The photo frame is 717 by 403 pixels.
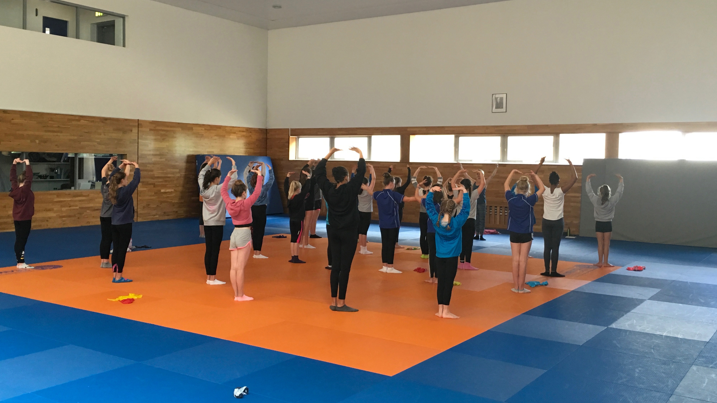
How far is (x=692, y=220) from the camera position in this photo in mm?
15026

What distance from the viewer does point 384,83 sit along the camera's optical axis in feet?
66.4

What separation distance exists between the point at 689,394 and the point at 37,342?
22.0 feet

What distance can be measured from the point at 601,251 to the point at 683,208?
205 inches

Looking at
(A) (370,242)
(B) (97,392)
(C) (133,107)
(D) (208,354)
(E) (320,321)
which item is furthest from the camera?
(C) (133,107)

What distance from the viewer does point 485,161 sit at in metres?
18.7

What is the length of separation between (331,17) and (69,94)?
9.31m

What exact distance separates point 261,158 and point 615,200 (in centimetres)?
1416

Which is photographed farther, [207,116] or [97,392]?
[207,116]

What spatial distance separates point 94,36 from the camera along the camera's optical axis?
16902mm

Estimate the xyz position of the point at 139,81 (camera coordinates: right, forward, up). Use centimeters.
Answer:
(-716, 1814, 393)

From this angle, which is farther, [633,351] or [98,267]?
[98,267]

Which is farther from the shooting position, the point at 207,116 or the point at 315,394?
the point at 207,116

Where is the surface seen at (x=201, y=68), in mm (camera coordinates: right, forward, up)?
(-5711, 20153, 4838)

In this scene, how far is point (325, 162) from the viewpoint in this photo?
7.50 m

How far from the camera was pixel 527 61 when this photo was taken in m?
17.5

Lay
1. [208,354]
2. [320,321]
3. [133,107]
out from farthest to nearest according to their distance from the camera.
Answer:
[133,107], [320,321], [208,354]

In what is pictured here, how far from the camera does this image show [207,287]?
9172mm

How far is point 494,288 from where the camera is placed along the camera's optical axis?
952 cm

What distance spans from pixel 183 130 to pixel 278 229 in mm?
5541

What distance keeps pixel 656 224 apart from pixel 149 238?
547 inches

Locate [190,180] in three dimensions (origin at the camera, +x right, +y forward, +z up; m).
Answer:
(-6.06, 20.00, 0.77)

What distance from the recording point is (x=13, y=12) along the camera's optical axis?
591 inches
